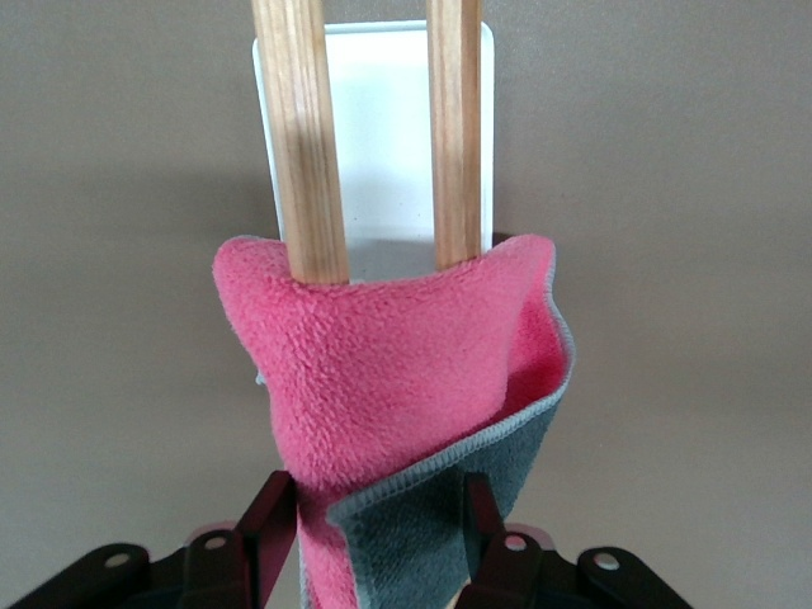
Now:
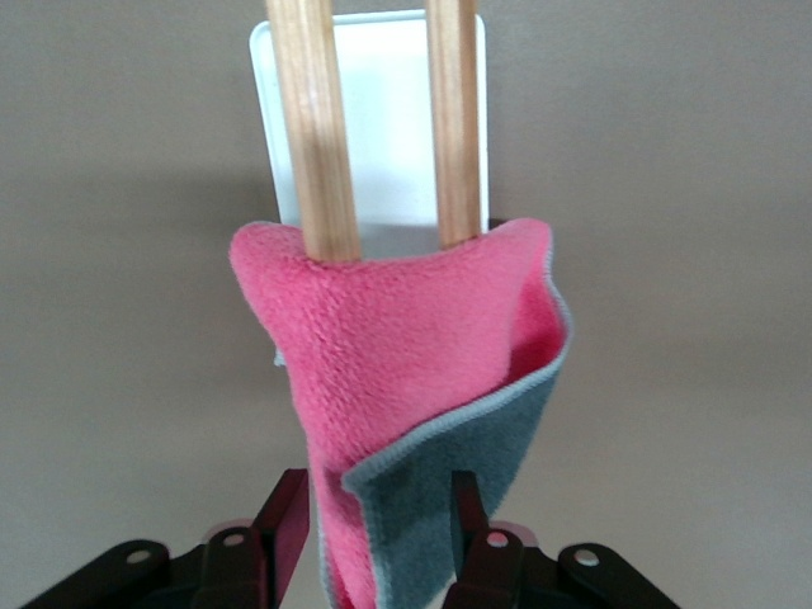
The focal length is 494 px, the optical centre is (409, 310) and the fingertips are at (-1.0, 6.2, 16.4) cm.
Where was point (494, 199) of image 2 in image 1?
[498, 215]
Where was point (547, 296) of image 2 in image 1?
[548, 316]
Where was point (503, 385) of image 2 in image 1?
[504, 413]
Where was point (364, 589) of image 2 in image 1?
out of view
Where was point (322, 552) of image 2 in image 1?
[304, 584]
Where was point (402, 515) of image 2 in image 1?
[391, 550]
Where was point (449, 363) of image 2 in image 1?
[444, 390]
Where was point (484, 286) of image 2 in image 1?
[481, 309]
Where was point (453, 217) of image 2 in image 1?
[450, 238]
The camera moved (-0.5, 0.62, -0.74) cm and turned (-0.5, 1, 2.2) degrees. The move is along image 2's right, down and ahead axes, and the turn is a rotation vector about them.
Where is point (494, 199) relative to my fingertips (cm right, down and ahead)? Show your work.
Match in image 1: (498, 215)
Lens distortion: small, but the shift is too small to rely on once the turn is undone
Depth ≈ 26.2 cm
Right of the camera = (x - centre x) * depth / focal length = (494 - 409) * 26.2 / 494 = 4.5 cm
Down from the camera = (y - centre y) * depth / focal length = (199 - 310) * 26.2 / 494 = -5.9 cm
Offset = (right, down, depth) - fingertips = (4.5, -5.9, 26.2) - (-1.0, 6.2, 16.4) = (5.5, -12.1, 9.8) cm
Would closing now pinch that exact spot? no
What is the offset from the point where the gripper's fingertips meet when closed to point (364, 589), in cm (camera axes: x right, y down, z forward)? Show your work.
Match in image 1: out of view, so can't triangulate
Depth ≈ 16.1 cm
Right of the camera = (x - centre x) * depth / focal length = (364 - 409) * 16.1 / 494 = -1.5 cm
Down from the camera = (y - centre y) * depth / focal length = (589 - 310) * 16.1 / 494 = 9.1 cm
Offset = (right, down, depth) - fingertips = (-1.5, 9.1, 16.1) - (-1.0, 6.2, 16.4) = (-0.5, 2.9, -0.3) cm
Would closing now pinch that exact spot? no
